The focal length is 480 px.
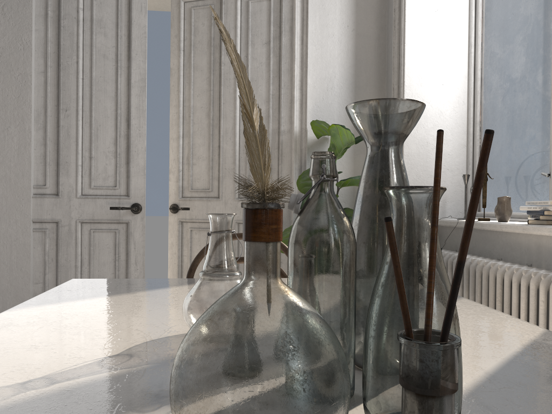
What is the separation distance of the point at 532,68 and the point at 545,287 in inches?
54.8

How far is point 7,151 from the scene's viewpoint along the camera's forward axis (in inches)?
132

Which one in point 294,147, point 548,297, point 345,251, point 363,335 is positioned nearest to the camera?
point 345,251

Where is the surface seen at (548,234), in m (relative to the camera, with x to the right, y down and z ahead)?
(1.20, 0.10, 2.11)

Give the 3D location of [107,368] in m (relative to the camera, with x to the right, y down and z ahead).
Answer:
(-0.24, 0.22, 0.68)

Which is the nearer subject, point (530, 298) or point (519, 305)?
point (530, 298)

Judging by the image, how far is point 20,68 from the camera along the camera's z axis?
3367 mm

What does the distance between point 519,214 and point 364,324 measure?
248cm

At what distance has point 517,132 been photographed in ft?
9.32

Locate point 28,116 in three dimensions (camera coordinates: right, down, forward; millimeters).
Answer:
(-1750, -667, 3377)

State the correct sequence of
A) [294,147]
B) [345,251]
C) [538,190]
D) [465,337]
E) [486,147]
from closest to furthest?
[486,147] < [345,251] < [465,337] < [538,190] < [294,147]

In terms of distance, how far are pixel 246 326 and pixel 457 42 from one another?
3452 millimetres

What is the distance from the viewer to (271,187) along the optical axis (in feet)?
1.39

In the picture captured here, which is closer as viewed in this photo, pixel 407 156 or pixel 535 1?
pixel 535 1

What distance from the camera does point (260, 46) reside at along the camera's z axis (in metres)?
3.68

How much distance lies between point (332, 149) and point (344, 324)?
2.73m

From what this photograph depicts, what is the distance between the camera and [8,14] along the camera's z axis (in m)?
3.36

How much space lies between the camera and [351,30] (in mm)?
3613

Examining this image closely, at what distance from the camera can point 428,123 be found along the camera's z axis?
331cm

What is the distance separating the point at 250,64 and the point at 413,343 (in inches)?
144

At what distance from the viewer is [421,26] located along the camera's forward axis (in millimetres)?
3293

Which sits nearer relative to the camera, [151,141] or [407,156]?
[407,156]

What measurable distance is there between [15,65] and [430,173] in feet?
9.85
